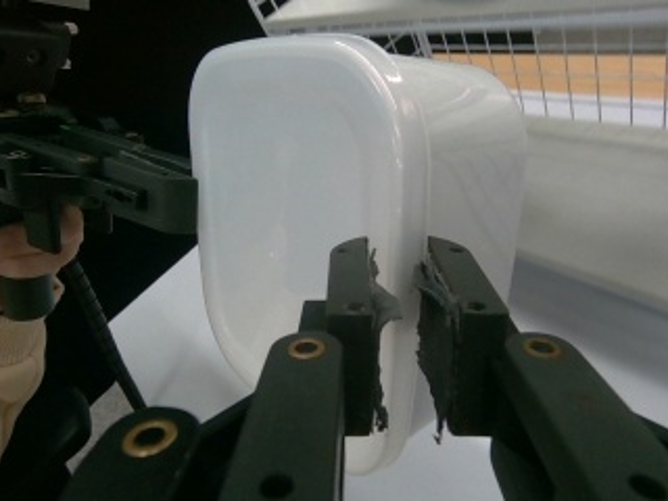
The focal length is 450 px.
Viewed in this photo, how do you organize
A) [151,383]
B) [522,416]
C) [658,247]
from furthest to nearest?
[151,383] > [658,247] > [522,416]

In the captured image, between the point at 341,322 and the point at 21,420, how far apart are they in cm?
50.6

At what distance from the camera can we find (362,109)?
0.341 ft

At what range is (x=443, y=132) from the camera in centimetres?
11.6

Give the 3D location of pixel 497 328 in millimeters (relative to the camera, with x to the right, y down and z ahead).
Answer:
(27, 13, 72)

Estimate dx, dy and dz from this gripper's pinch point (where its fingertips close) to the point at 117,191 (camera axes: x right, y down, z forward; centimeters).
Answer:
(-10.1, -3.2, 7.4)

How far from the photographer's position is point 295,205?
0.488 feet

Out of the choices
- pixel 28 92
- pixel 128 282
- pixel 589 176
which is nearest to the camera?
pixel 28 92

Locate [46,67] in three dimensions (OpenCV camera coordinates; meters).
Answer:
(-0.141, -0.090, 0.229)

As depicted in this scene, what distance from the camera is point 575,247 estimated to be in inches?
12.64

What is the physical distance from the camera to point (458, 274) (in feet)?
0.283

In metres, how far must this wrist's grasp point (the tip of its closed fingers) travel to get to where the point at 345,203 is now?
0.026

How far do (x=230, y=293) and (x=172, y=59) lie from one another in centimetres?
116.1

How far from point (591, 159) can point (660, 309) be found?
146mm

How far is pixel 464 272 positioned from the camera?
0.285 ft

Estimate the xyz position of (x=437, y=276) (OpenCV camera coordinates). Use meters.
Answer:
(0.021, 0.005, 0.090)

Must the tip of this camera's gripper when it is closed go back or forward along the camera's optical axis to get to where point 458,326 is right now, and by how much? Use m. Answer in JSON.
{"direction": "back", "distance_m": 0.038}

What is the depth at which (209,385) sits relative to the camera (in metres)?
0.416

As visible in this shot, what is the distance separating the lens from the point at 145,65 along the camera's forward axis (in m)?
1.138

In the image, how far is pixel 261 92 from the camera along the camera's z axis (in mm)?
149

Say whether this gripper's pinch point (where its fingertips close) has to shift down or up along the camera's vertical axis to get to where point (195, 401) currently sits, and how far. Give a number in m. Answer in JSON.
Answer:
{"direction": "down", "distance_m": 0.127}

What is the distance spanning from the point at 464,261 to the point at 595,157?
343 millimetres

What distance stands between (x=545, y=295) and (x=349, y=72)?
27.3cm

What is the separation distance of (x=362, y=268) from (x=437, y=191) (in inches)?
1.47

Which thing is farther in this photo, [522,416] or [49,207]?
[49,207]
